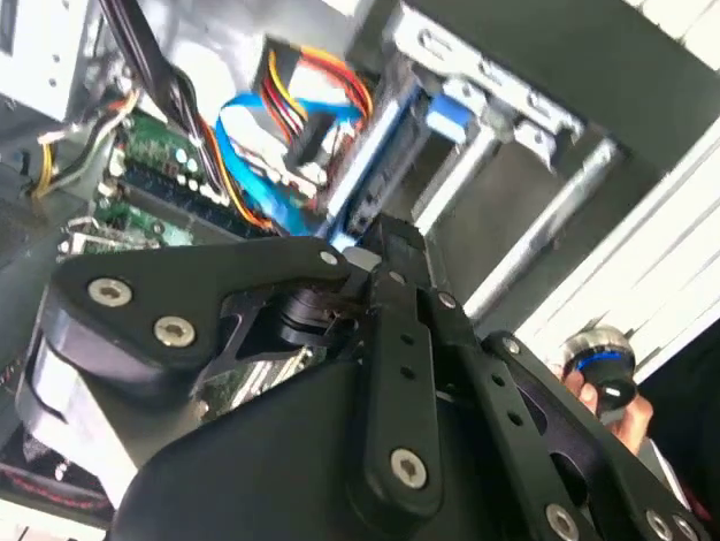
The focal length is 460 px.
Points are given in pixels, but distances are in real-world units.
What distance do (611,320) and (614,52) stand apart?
33.6cm

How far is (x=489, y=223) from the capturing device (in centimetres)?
28.5

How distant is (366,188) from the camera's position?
207 millimetres

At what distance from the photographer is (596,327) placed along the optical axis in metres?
0.432

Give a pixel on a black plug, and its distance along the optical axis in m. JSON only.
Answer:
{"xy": [308, 141], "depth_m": 0.163}

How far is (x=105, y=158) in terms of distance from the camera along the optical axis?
1.134ft

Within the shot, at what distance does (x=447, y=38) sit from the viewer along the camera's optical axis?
15.5cm

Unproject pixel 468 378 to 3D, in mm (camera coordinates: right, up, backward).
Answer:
(22, -22, -94)

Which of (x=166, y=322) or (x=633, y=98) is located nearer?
(x=166, y=322)

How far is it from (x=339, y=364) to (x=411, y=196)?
0.432 ft

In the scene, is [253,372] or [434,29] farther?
[253,372]

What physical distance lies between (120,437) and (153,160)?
321mm

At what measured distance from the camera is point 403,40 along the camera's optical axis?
0.157 m

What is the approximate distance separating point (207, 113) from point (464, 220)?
205 millimetres

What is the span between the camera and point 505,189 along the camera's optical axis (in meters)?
0.282

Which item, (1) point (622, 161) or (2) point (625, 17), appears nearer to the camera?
(2) point (625, 17)

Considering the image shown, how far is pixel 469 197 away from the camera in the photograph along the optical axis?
33.8cm

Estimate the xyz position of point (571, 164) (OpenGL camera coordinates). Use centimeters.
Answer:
(8.3, 4.2, -17.8)
